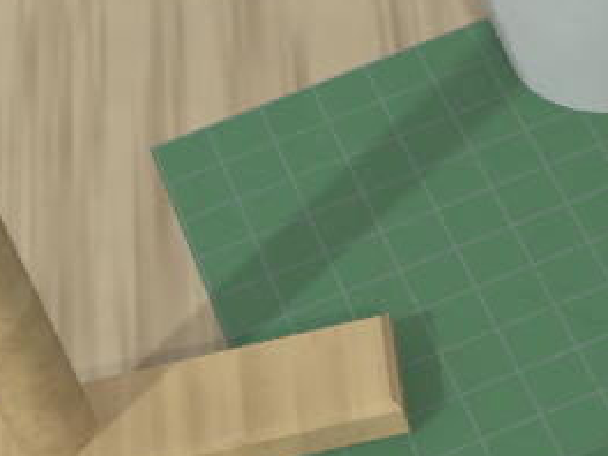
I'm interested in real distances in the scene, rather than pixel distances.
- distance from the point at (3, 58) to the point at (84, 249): 83 mm.
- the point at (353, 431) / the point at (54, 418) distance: 67 mm.
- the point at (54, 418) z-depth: 588 mm.
